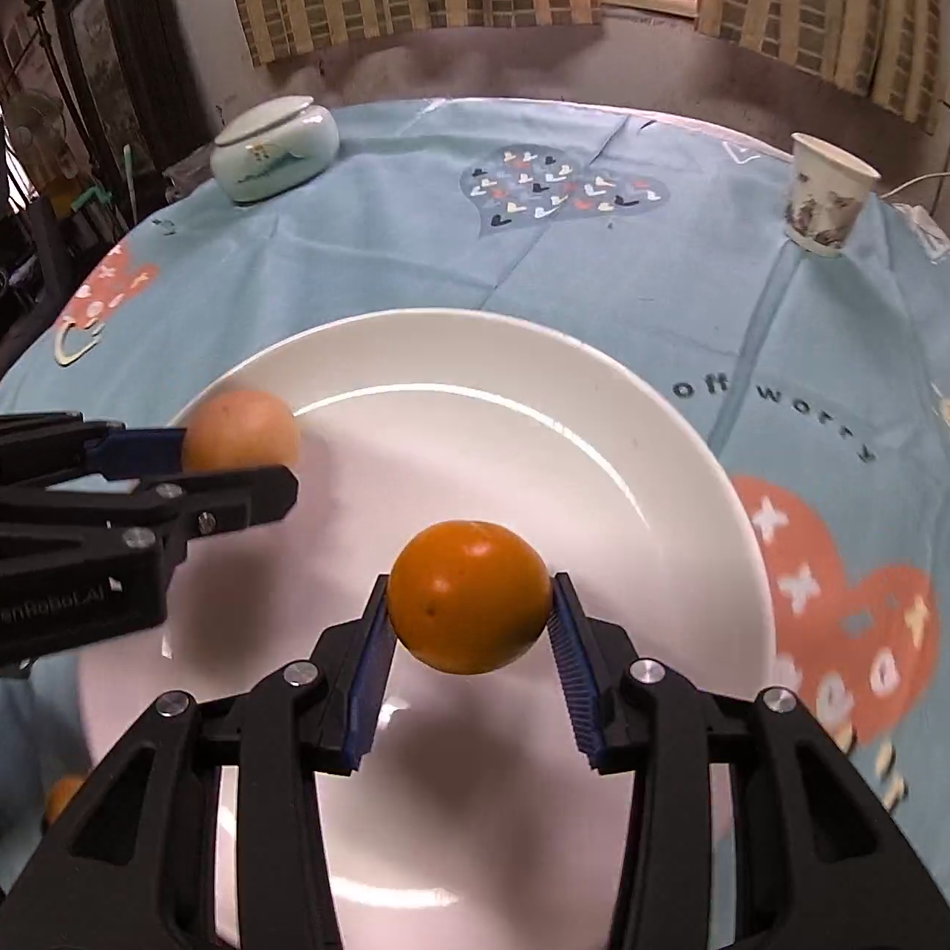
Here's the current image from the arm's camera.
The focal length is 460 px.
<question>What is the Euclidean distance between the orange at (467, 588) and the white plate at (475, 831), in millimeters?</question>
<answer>93</answer>
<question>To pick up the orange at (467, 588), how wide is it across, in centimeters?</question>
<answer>3.7</answer>
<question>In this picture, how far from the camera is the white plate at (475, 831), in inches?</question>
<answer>4.4</answer>
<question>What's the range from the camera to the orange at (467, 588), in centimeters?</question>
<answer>9.3</answer>
